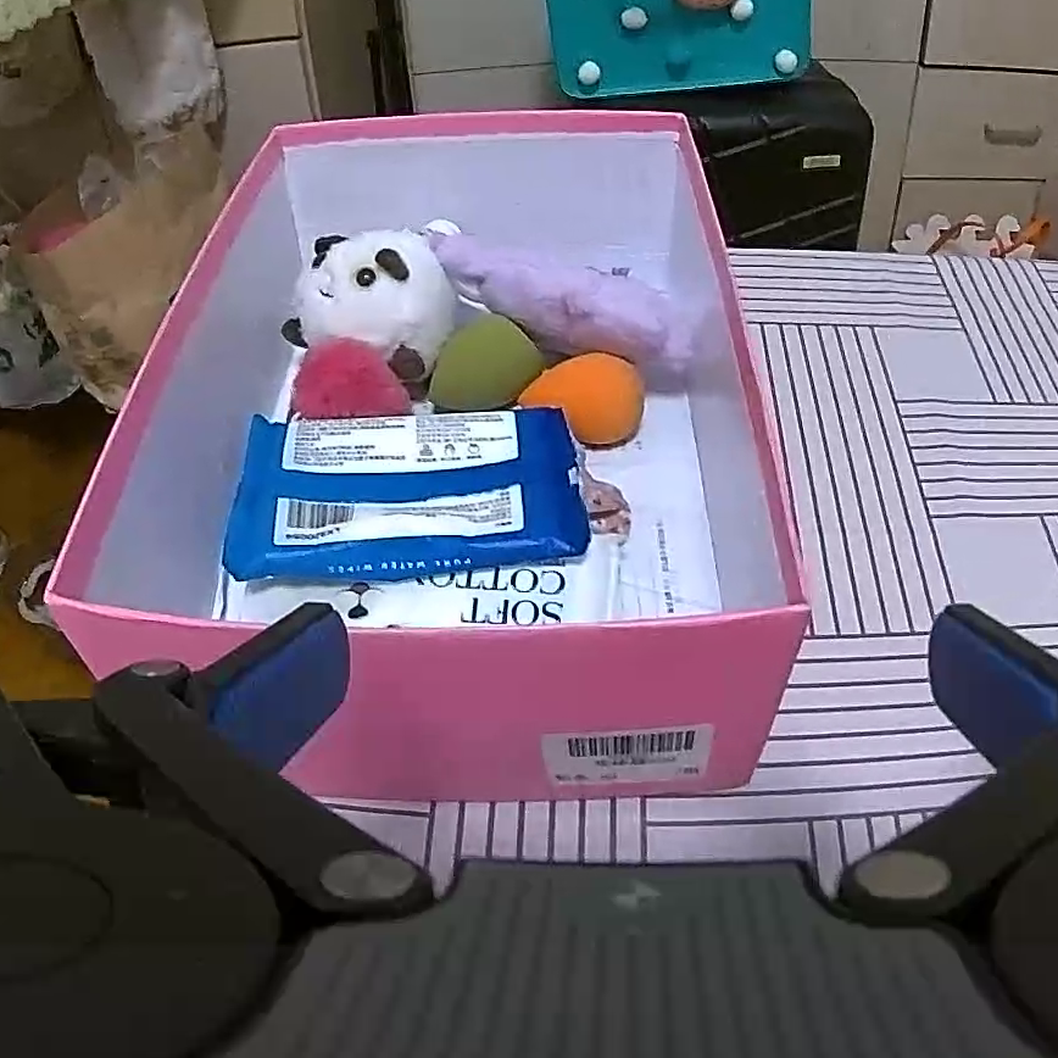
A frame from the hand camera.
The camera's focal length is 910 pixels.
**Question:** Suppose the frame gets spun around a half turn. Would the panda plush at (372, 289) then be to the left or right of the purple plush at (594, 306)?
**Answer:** Right

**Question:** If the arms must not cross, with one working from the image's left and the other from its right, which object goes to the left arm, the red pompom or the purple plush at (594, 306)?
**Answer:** The red pompom

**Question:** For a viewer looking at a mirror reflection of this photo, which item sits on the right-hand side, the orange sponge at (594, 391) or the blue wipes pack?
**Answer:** The blue wipes pack

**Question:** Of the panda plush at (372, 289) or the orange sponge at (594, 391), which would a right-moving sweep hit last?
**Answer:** The orange sponge

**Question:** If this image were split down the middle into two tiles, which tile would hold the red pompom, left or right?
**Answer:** Left

